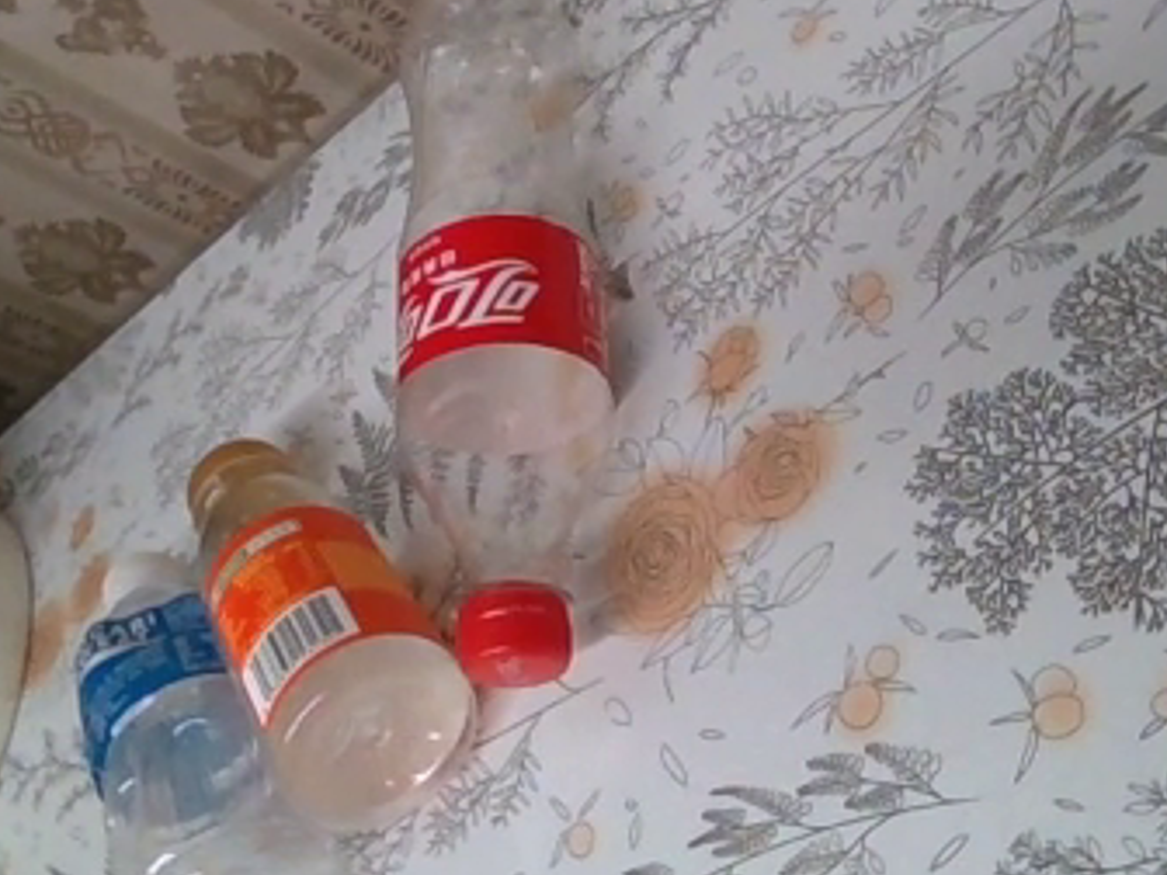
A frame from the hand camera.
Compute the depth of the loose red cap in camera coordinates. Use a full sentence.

The depth of the loose red cap is 0.342 metres.

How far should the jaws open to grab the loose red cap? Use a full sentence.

A gripper closing on the loose red cap needs an opening of about 0.031 metres.

